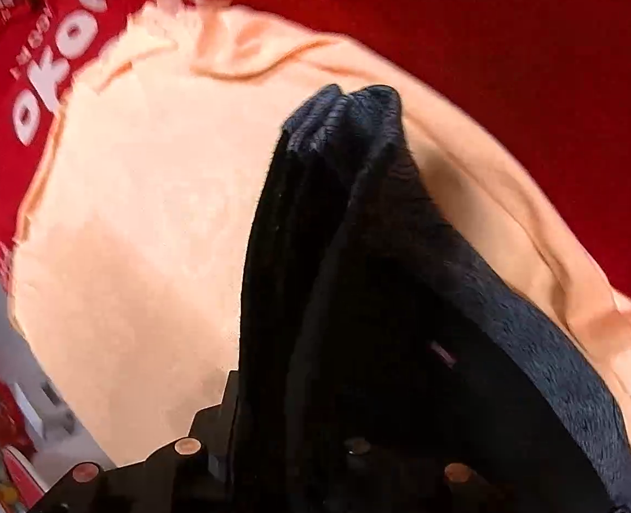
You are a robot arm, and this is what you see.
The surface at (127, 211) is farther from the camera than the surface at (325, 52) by 5.5 cm.
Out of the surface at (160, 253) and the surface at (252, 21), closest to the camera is the surface at (252, 21).
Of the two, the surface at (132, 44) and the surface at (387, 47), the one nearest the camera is the surface at (387, 47).
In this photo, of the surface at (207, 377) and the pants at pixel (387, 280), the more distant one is the surface at (207, 377).
